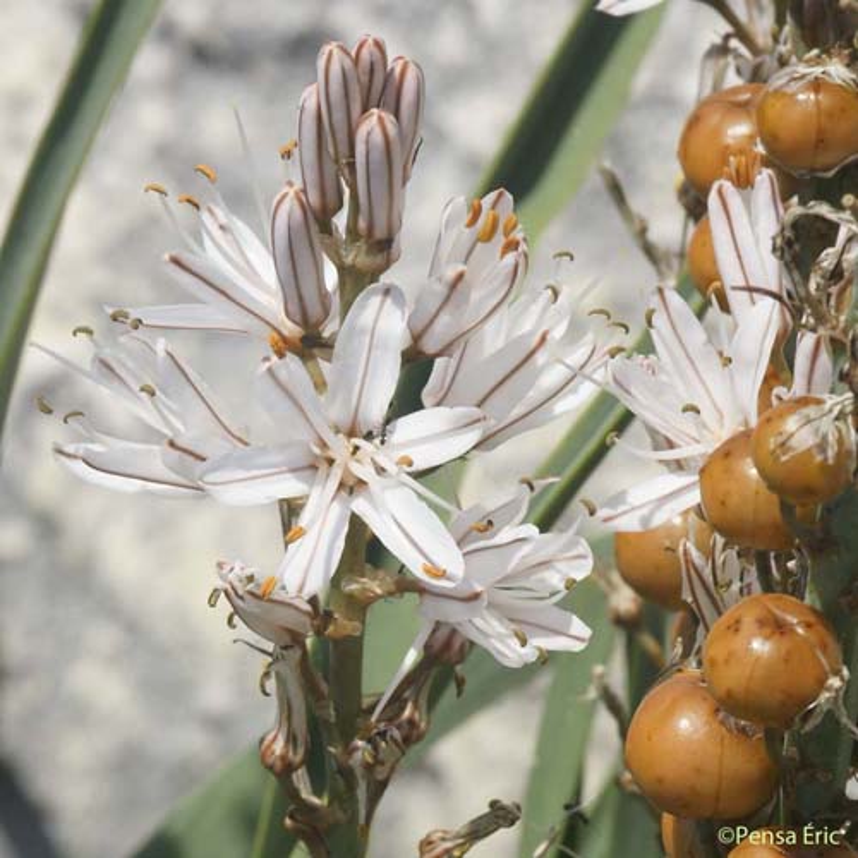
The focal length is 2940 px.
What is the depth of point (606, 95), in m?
0.38
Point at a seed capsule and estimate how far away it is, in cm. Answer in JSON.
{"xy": [697, 754], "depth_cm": 26.9}
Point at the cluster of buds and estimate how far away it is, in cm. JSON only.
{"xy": [361, 146], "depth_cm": 28.0}
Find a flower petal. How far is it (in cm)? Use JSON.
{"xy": [368, 361], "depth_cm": 28.0}
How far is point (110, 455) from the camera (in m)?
0.29
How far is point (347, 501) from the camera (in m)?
0.28
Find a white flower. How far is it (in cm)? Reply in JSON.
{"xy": [350, 452], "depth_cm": 28.4}
